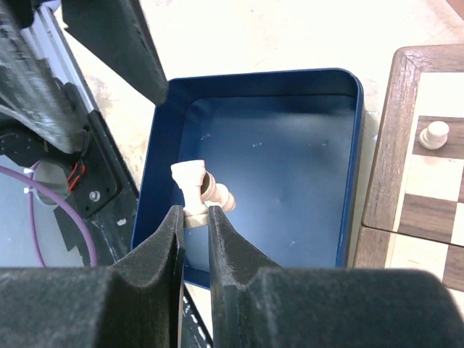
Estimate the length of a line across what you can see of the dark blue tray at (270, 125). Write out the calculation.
Physical span ≈ 18.5 cm
Edge pixels: (148, 146), (356, 173)
Apparent span = sqrt((356 - 148)^2 + (173 - 146)^2) = 210 px
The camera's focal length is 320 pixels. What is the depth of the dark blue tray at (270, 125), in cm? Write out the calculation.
Distance from the camera = focal length * physical span / apparent span = 320 * 18.5 / 210 = 28.2 cm
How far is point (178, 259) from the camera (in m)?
0.089
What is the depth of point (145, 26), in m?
0.136
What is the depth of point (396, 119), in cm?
23.6
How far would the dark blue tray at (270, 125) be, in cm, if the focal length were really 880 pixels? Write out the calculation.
Distance from the camera = focal length * physical span / apparent span = 880 * 18.5 / 210 = 77.5 cm
